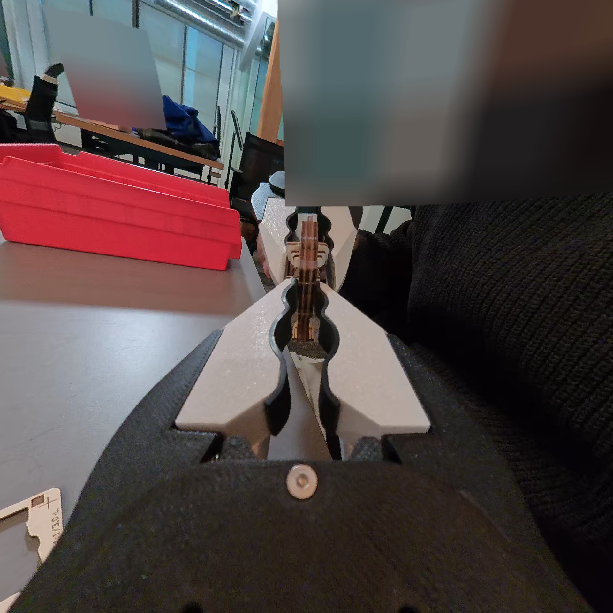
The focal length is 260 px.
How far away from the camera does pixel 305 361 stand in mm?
395

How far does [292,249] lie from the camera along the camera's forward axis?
15.4 centimetres

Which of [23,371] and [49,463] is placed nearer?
[49,463]

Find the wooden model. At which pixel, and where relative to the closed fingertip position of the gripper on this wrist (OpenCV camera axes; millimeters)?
(306,265), offset (0, -7, -21)

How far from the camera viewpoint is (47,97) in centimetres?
253.0

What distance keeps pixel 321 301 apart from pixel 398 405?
59 millimetres

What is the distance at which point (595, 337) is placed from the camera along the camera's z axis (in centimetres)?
13.2

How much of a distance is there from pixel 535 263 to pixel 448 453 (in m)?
0.170

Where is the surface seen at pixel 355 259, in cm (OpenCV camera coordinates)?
(7.0, -6.7, 36.4)

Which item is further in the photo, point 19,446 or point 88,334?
point 88,334

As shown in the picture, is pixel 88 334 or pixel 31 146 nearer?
pixel 88 334

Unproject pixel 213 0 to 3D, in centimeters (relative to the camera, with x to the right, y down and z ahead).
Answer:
(-139.0, -456.5, 384.1)

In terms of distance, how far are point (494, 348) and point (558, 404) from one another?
4.7cm

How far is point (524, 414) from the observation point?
0.555 ft

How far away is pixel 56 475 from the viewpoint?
0.452 ft

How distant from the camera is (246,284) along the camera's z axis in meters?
0.410

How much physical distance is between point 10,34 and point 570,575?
298.01 inches

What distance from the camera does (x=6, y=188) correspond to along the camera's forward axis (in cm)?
29.0
